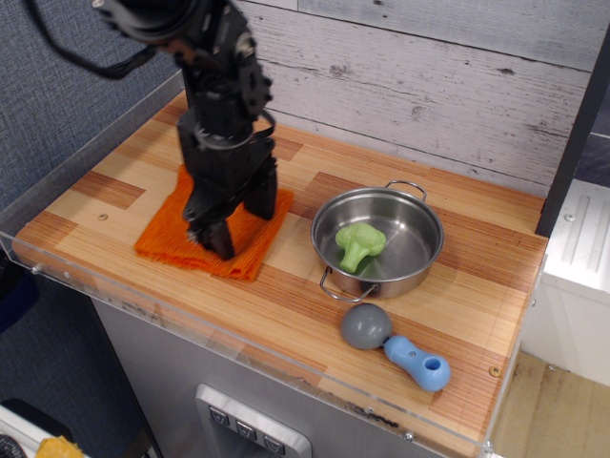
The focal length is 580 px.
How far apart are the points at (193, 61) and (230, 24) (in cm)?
3.0
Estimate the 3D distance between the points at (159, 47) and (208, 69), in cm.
3.4
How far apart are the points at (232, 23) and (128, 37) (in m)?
0.06
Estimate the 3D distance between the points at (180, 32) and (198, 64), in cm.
5.6
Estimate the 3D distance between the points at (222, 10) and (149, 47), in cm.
4.7
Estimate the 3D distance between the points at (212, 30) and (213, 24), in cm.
0.3
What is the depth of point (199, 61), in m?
0.33
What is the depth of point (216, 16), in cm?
31.5
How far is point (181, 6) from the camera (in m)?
0.27
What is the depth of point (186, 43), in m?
0.30
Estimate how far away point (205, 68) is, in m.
0.34
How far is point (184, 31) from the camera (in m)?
0.29
